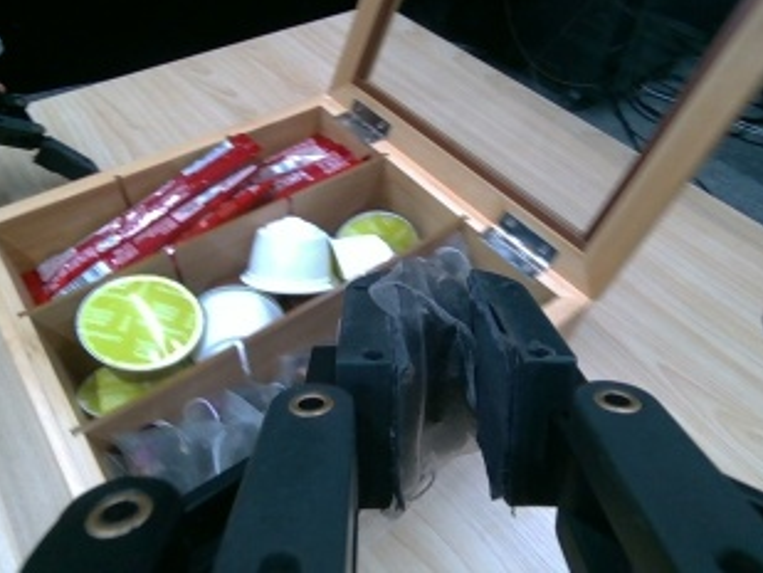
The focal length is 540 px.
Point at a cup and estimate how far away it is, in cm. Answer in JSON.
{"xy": [292, 260], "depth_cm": 27.6}
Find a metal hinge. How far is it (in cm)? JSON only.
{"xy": [522, 245], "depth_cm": 28.5}
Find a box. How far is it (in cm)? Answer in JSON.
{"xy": [514, 186], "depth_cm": 29.2}
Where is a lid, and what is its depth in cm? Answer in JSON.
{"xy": [139, 314], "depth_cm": 24.6}
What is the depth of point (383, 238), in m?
0.31
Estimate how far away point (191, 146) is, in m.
0.32
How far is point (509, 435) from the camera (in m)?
0.08
